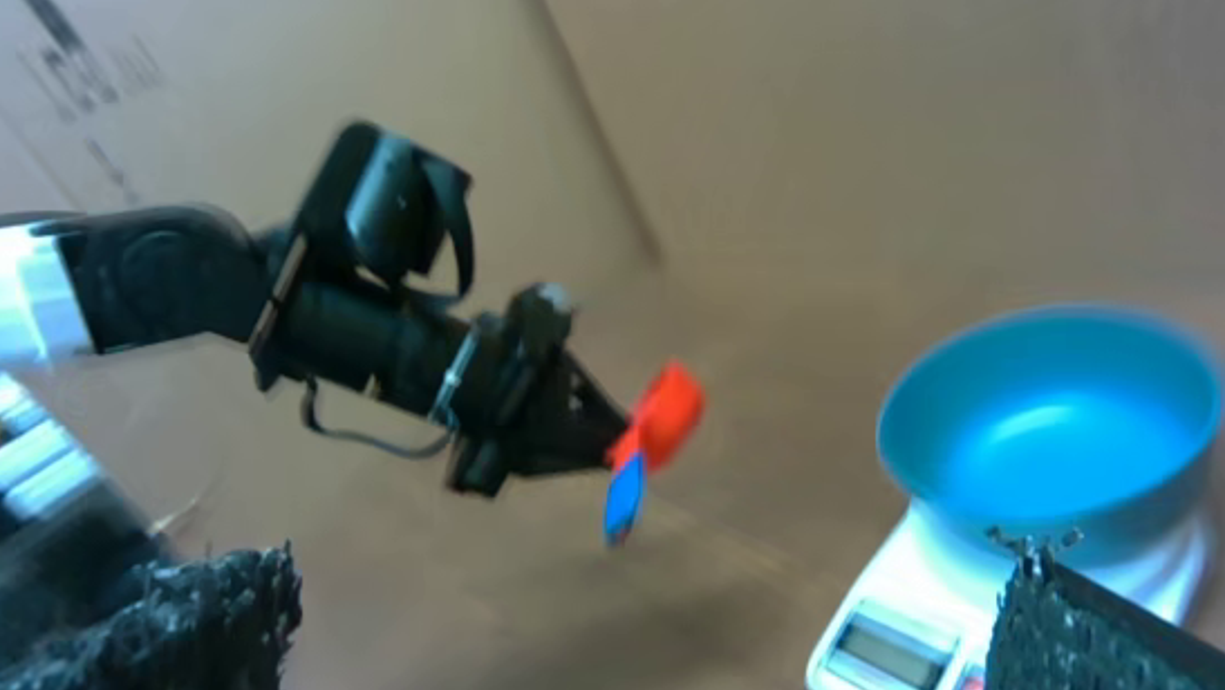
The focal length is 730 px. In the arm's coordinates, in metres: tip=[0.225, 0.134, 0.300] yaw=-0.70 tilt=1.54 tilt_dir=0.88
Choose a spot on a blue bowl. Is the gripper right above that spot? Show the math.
Blue bowl: at (1051, 417)
Spot straight below the gripper: below the picture
Offset right in the picture ≈ 0.146 m
Offset up in the picture ≈ 0.305 m
Picture right, in the arm's axes = (cos(yaw), sin(yaw)) = (cos(-0.70), sin(-0.70)) = (0.765, -0.644)
Picture up, in the arm's axes = (-sin(yaw), cos(yaw)) = (0.644, 0.765)
Move = offset right × picture right + offset up × picture up = 0.146 × (0.765, -0.644) + 0.305 × (0.644, 0.765) = (0.308, 0.139) m
Target = tip + move = (0.225, 0.134) + (0.308, 0.139) = (0.533, 0.273) m
Length of the move = √(0.308² + 0.139²) = 0.338 m
Lined up (within 0.02 m)? 0.338 ≥ 0.02, so no
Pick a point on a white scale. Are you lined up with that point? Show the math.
White scale: at (896, 661)
Spot straight below the gripper: below the picture
Offset right in the picture ≈ 0.007 m
Offset up in the picture ≈ 0.201 m
Picture right, in the arm's axes = (cos(yaw), sin(yaw)) = (cos(-0.70), sin(-0.70)) = (0.765, -0.644)
Picture up, in the arm's axes = (-sin(yaw), cos(yaw)) = (0.644, 0.765)
Move = offset right × picture right + offset up × picture up = 0.007 × (0.765, -0.644) + 0.201 × (0.644, 0.765) = (0.135, 0.149) m
Target = tip + move = (0.225, 0.134) + (0.135, 0.149) = (0.360, 0.283) m
Length of the move = √(0.135² + 0.149²) = 0.201 m
Lined up (within 0.02 m)? 0.201 ≥ 0.02, so no
